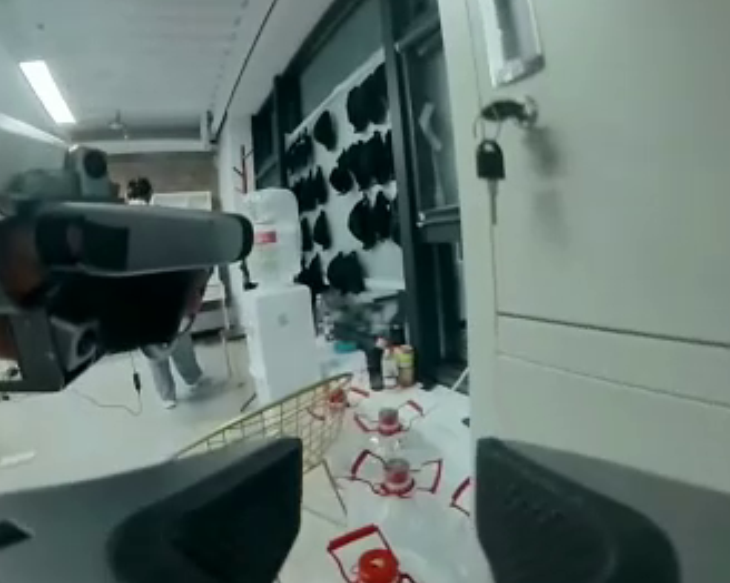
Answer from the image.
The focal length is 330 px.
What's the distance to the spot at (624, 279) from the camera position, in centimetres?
16.3 centimetres
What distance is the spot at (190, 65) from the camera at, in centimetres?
274.0 centimetres
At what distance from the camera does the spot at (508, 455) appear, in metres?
0.080 metres
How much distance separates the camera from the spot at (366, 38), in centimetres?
173.3 centimetres
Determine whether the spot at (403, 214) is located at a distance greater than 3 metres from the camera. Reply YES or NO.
NO
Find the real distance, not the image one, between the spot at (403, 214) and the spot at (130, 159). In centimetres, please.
435.3 centimetres
